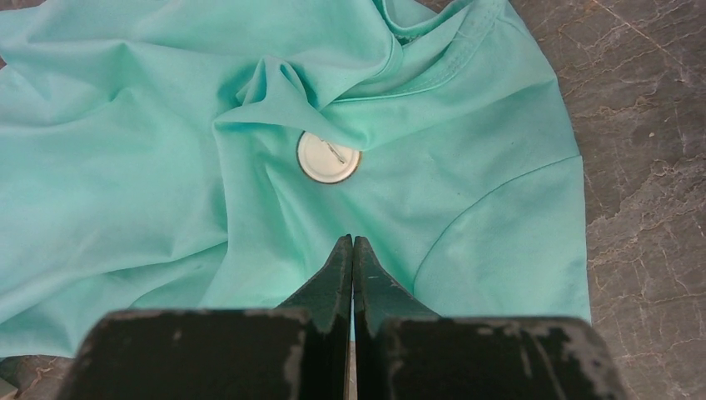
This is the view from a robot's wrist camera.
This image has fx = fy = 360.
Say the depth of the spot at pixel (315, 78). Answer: around 8.2 in
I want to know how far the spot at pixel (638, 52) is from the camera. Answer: around 9.0 in
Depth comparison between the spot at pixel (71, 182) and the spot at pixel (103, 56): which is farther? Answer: the spot at pixel (71, 182)
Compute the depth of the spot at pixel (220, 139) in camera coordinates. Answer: around 8.3 in
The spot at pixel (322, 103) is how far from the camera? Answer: around 8.3 in
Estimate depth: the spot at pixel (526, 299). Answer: around 9.3 in
